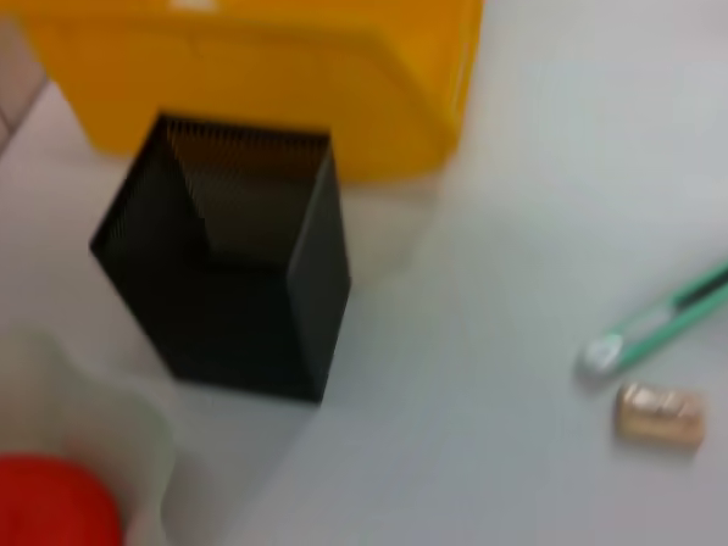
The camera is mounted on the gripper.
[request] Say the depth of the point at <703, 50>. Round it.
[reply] about 0.47 m
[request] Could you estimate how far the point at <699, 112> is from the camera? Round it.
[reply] about 0.44 m
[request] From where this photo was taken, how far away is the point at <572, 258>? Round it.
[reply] about 0.38 m
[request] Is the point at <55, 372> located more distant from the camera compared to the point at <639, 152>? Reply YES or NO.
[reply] NO
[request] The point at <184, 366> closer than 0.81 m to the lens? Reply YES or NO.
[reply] YES
